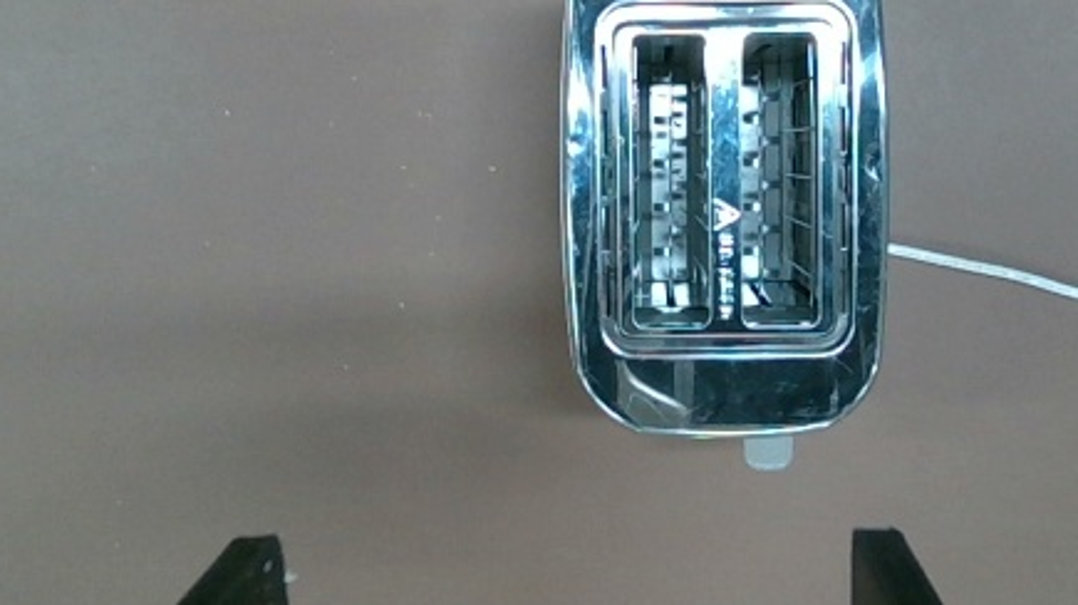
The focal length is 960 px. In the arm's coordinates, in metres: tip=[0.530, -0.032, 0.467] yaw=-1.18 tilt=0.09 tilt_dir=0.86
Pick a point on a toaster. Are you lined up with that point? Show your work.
Toaster: pixel (727, 211)
Going straight down, the gripper lands at: (630, 302)
Offset right in the picture ≈ 0.046 m
Offset up in the picture ≈ 0.043 m
Picture right, in the arm's axes = (cos(yaw), sin(yaw)) = (cos(-1.18), sin(-1.18)) = (0.381, -0.925)
Picture up, in the arm's axes = (-sin(yaw), cos(yaw)) = (0.925, 0.381)
Move = offset right × picture right + offset up × picture up = 0.046 × (0.381, -0.925) + 0.043 × (0.925, 0.381) = (0.057, -0.026) m
New position = tip + move = (0.530, -0.032) + (0.057, -0.026) = (0.587, -0.058) m
Distance to move = √(0.057² + (-0.026)²) = 0.063 m
Lined up (within 0.02 m)? 0.063 ≥ 0.02, so no
